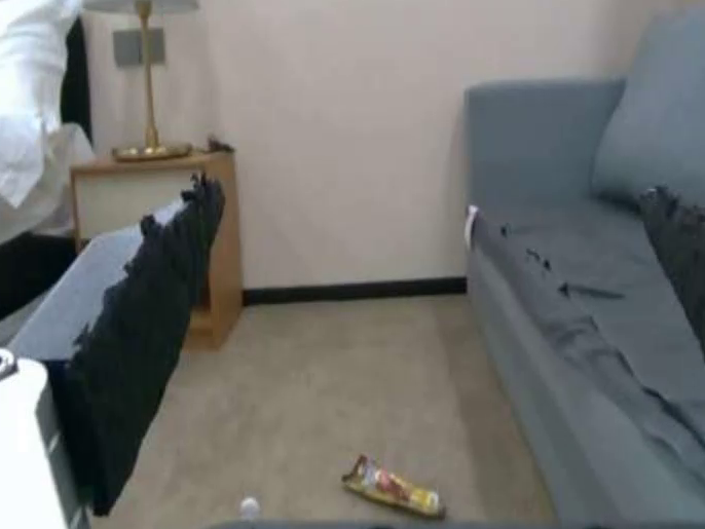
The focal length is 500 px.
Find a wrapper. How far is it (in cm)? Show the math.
Position in the image: (393, 488)
Opposite edges: (351, 469), (443, 517)
Span in the image = sqrt((443 - 351)^2 + (517 - 469)^2) = 104 px
Physical span ≈ 20.1 cm
Distance = focal length * physical span / span in the image = 500 * 20.1 / 104 = 96.6 cm
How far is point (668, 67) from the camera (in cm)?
133.5
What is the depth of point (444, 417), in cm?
116.1
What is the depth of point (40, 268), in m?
1.339
